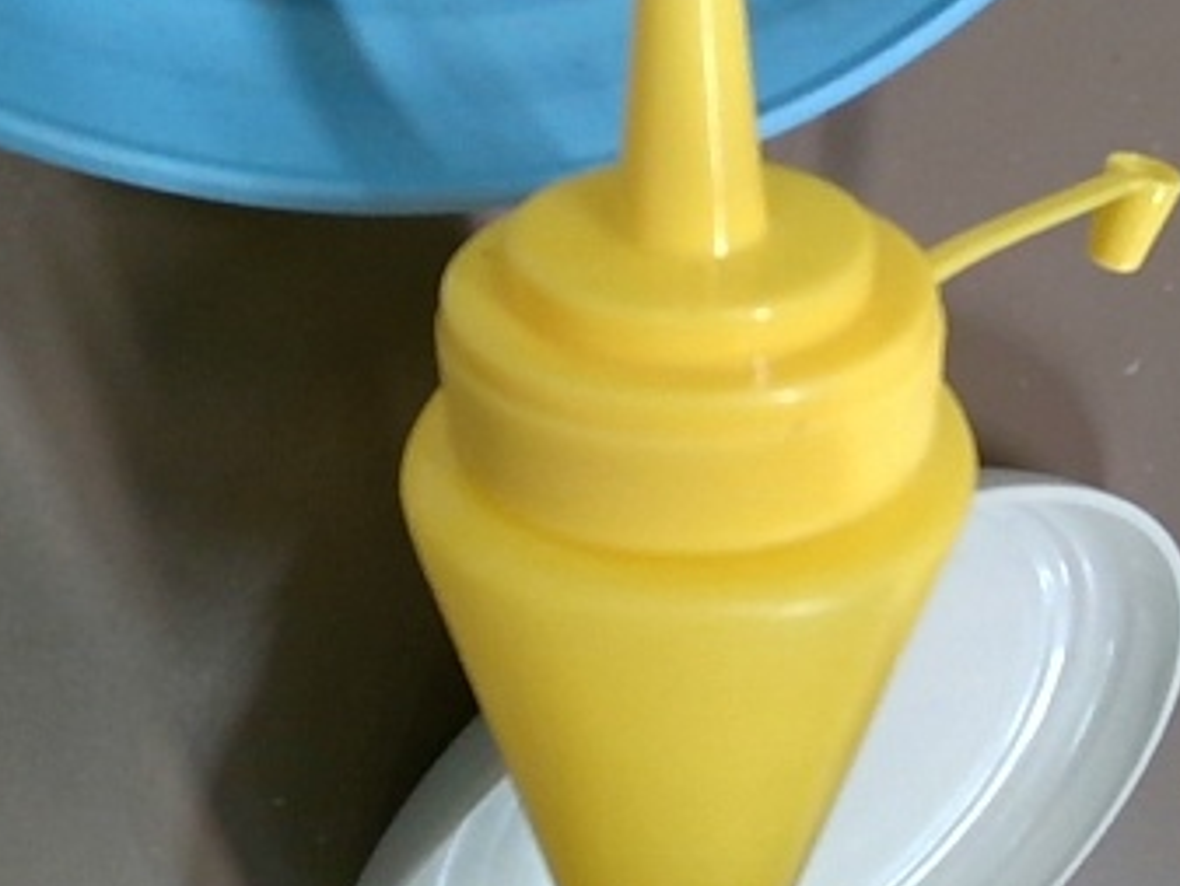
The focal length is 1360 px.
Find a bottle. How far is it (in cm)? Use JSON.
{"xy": [695, 467], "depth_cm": 9.2}
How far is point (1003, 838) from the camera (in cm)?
34.1
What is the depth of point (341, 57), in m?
0.136
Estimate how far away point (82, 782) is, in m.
0.190
